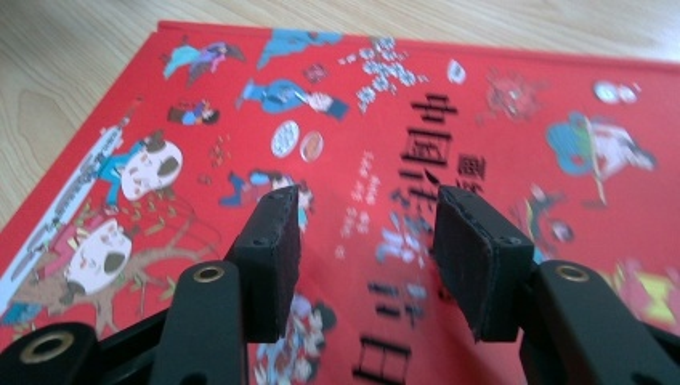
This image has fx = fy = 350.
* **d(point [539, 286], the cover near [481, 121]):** 3.4 inches.
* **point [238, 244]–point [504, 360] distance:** 3.1 inches.
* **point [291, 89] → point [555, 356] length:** 5.3 inches.
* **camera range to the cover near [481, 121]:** 5.3 inches.
